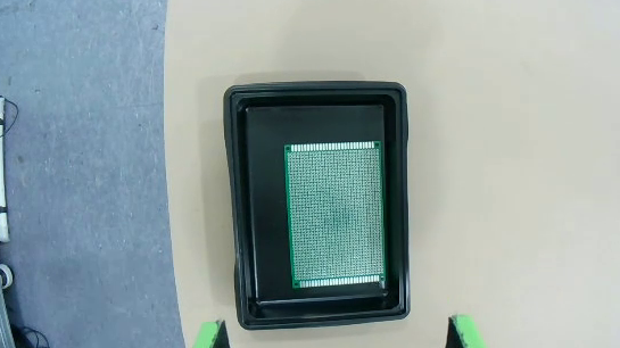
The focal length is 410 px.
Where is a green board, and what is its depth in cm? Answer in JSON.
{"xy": [333, 180], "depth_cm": 33.6}
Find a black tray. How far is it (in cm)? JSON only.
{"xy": [267, 117], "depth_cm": 32.4}
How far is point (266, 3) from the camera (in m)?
0.318
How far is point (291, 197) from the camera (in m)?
0.333
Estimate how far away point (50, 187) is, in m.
1.094
